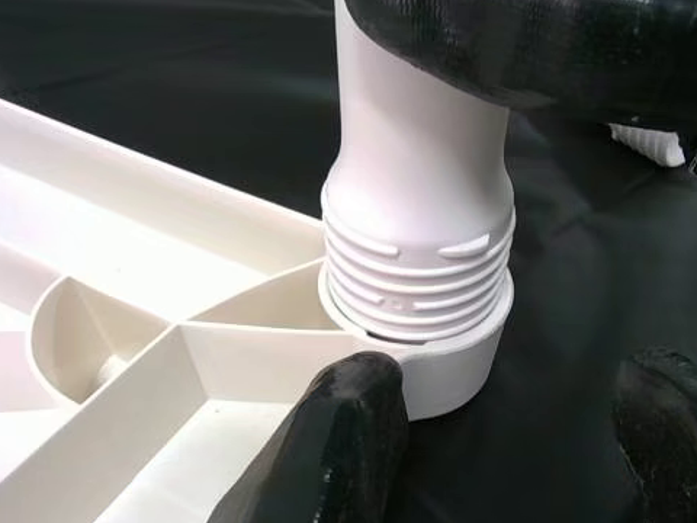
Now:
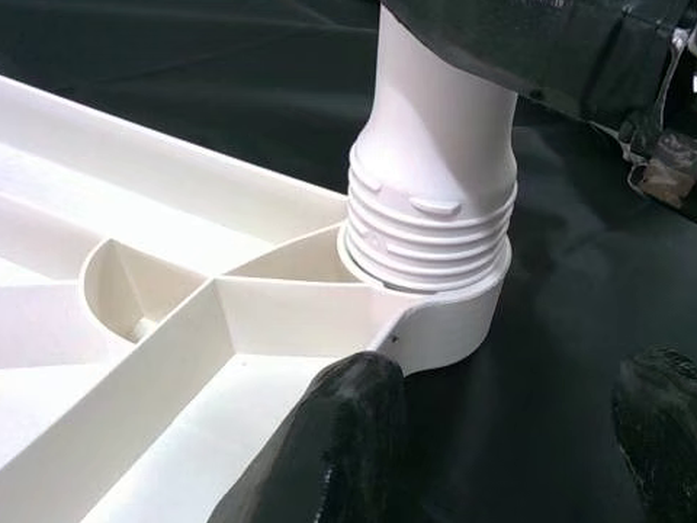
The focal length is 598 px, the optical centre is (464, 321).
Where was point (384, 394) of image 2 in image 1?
on the gripper
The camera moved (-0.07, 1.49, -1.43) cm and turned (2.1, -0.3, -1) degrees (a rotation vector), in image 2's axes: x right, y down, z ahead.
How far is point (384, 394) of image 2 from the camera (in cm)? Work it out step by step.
Same point in image 1: it moves with the camera, so can't triangulate
Depth by eye ≈ 8.8 cm
